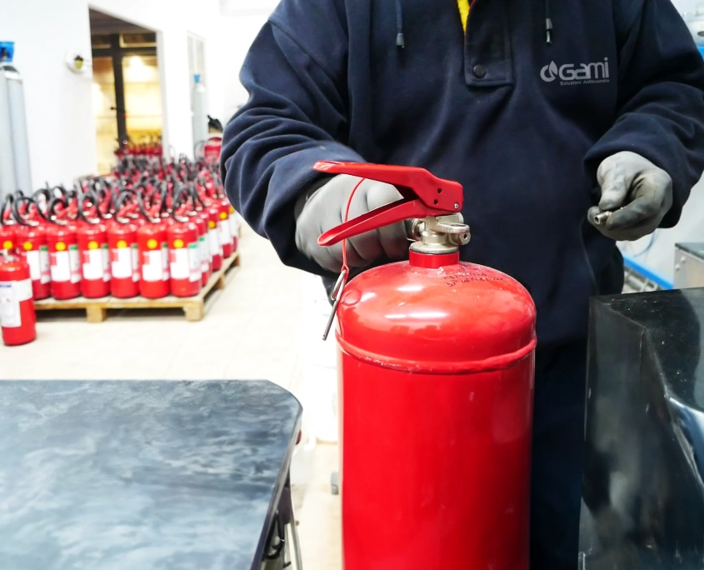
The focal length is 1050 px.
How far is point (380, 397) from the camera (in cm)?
200.6
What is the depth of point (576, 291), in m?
2.31
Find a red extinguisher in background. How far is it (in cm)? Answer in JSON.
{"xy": [183, 251], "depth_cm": 490.8}
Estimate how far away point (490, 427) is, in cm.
200.0
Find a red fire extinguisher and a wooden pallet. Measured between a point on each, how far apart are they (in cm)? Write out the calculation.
Red fire extinguisher: pixel (123, 253), depth ≈ 487.8 cm
Wooden pallet: pixel (144, 303), depth ≈ 497.7 cm
Offset across the image ≈ 24.7 cm
Depth offset = 497.7 - 487.8 = 9.9 cm
Straight-line distance = √(offset across the image² + depth offset²) = √(24.7² + 9.9²) = 26.6 cm
